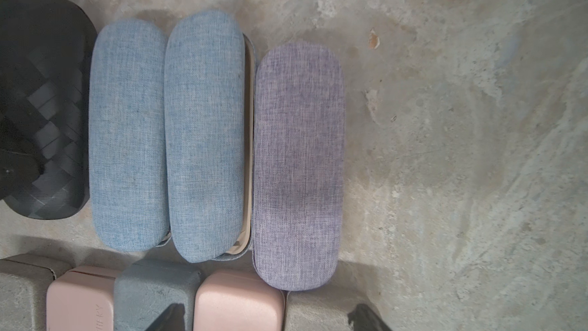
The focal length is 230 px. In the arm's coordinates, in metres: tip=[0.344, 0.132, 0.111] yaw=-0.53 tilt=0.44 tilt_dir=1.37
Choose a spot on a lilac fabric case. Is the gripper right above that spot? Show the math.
Lilac fabric case: pixel (300, 101)
Going straight down, the gripper lands at: (282, 255)
Gap right in the picture ≈ 0.011 m
Gap up in the picture ≈ 0.097 m
Picture right, in the arm's axes = (cos(yaw), sin(yaw)) = (cos(-0.53), sin(-0.53)) = (0.863, -0.506)
Picture up, in the arm's axes = (-sin(yaw), cos(yaw)) = (0.506, 0.863)
Move = gap right · picture right + gap up · picture up = 0.011 · (0.863, -0.506) + 0.097 · (0.506, 0.863) = (0.059, 0.078) m
New position = tip + move = (0.344, 0.132) + (0.059, 0.078) = (0.403, 0.210) m
Distance to move = √(0.059² + 0.078²) = 0.098 m
Lined up (within 0.02 m)? 0.098 ≥ 0.02, so no
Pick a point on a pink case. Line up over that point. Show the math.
Pink case: pixel (80, 293)
Going straight down, the gripper lands at: (282, 255)
Gap right in the picture ≈ -0.171 m
Gap up in the picture ≈ -0.041 m
Picture right, in the arm's axes = (cos(yaw), sin(yaw)) = (cos(-0.53), sin(-0.53)) = (0.863, -0.506)
Picture up, in the arm's axes = (-sin(yaw), cos(yaw)) = (0.506, 0.863)
Move = gap right · picture right + gap up · picture up = -0.171 · (0.863, -0.506) + (-0.041) · (0.506, 0.863) = (-0.168, 0.051) m
New position = tip + move = (0.344, 0.132) + (-0.168, 0.051) = (0.176, 0.183) m
Distance to move = √((-0.168)² + 0.051²) = 0.176 m
Lined up already (within 0.02 m)? 0.176 ≥ 0.02, so no
